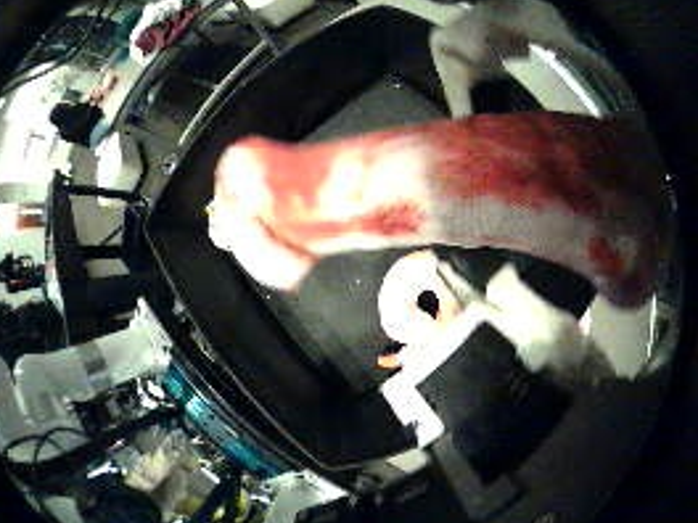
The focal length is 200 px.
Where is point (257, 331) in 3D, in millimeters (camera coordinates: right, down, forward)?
(-118, 92, 232)

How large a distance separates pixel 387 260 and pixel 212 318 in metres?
0.227

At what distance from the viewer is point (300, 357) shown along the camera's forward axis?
26.8 cm

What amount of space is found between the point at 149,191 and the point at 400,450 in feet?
7.055

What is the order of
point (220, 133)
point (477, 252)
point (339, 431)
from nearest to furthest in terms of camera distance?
1. point (220, 133)
2. point (339, 431)
3. point (477, 252)

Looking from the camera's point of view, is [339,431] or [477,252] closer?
[339,431]

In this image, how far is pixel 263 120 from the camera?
0.637 ft

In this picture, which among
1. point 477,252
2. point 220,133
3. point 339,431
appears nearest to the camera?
point 220,133

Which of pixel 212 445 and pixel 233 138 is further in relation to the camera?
pixel 212 445

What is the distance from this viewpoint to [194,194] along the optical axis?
0.199 metres

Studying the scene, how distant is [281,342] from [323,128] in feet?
1.061

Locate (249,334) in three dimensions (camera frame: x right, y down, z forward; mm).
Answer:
(-121, 90, 215)

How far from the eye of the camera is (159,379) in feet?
0.886

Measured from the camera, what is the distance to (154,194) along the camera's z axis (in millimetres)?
1112

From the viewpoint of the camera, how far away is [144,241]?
0.758 metres

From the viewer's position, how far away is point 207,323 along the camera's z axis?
171mm

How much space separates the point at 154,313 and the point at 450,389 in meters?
0.492

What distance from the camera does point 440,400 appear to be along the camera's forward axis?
15.6cm

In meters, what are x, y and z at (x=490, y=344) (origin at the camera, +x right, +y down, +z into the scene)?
(0.137, 0.075, 0.159)

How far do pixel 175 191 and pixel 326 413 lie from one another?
0.344 m

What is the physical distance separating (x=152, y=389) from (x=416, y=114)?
834mm

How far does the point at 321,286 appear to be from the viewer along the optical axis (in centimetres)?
27.7
